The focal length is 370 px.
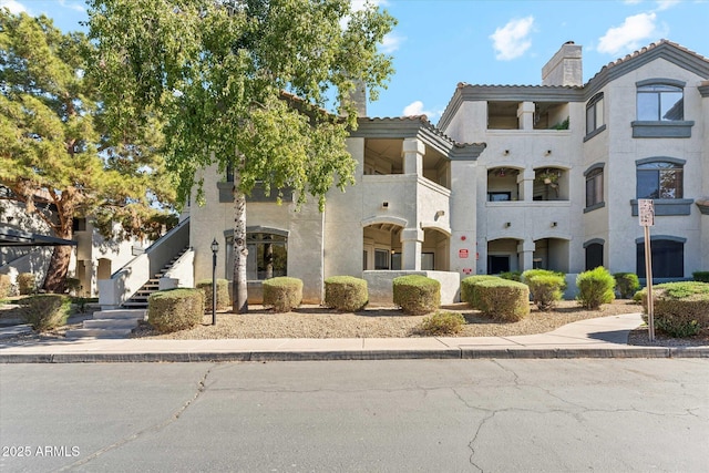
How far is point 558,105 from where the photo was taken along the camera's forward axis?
19.1 metres

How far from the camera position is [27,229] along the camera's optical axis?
22031mm

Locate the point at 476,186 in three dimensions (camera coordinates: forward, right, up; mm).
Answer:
(18125, 5983, 2436)

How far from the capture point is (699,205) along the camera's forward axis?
15945mm

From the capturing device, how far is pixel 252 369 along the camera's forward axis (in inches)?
277

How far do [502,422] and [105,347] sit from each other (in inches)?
335

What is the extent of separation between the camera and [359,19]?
1047 cm

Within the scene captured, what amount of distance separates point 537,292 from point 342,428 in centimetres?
970

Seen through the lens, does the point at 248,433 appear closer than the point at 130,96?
Yes

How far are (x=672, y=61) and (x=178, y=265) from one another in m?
22.2

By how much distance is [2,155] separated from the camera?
13.6 metres

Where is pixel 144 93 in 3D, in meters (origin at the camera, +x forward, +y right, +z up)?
(9.47, -5.36, 3.65)

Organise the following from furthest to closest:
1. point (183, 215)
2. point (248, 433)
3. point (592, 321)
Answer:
point (183, 215) > point (592, 321) > point (248, 433)

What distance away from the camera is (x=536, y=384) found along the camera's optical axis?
5938 mm

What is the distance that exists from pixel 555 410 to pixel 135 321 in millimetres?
10081

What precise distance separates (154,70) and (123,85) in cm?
81

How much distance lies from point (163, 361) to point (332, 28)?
29.6 ft

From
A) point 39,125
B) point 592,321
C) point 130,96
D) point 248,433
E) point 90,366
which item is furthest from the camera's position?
point 39,125

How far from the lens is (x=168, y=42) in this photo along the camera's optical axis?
8.27 meters

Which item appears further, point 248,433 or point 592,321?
point 592,321

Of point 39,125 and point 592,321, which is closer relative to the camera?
point 592,321

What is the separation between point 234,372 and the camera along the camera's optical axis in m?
6.83

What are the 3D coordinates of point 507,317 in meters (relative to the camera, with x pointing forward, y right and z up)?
(10.41, 4.31, -2.27)
